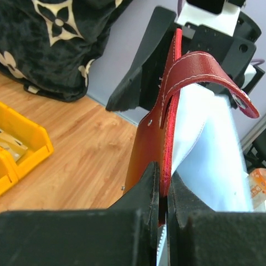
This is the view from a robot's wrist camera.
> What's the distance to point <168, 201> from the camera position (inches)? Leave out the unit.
3.3
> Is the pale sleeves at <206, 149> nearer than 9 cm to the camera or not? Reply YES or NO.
NO.
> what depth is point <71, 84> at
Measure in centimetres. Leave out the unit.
83.8
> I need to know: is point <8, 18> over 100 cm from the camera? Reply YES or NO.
NO.
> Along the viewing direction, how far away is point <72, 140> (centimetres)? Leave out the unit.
74.9
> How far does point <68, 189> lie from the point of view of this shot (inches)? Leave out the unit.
24.5
